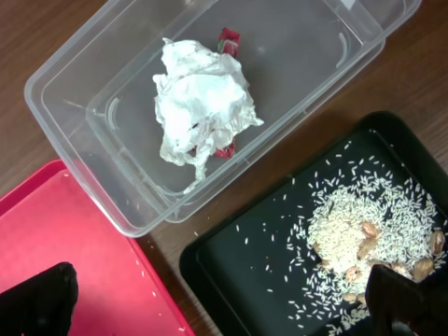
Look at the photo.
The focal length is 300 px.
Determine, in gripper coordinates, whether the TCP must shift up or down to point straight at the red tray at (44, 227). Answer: down
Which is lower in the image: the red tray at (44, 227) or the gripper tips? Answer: the gripper tips
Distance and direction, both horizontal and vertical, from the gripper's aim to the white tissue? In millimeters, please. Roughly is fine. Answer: left 20, up 5
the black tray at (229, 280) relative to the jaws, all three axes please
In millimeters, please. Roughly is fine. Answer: right 8, down 193, forward 192
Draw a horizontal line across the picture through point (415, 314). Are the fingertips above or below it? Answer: above
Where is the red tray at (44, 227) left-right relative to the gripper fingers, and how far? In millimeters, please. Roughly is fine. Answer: left 229
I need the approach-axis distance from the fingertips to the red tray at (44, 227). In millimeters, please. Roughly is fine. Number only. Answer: 246
